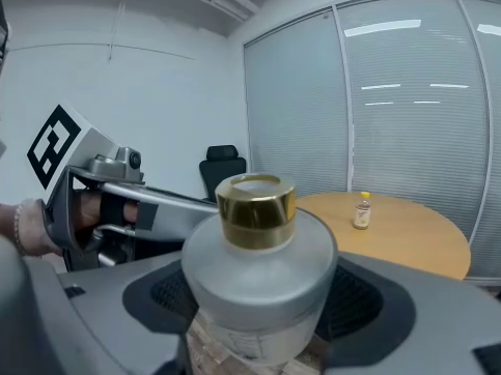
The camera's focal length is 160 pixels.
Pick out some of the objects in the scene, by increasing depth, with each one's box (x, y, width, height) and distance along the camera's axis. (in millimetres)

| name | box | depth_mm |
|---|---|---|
| small yellow-capped bottle | [353, 192, 17, 37] | 610 |
| black office chair | [199, 145, 48, 57] | 1707 |

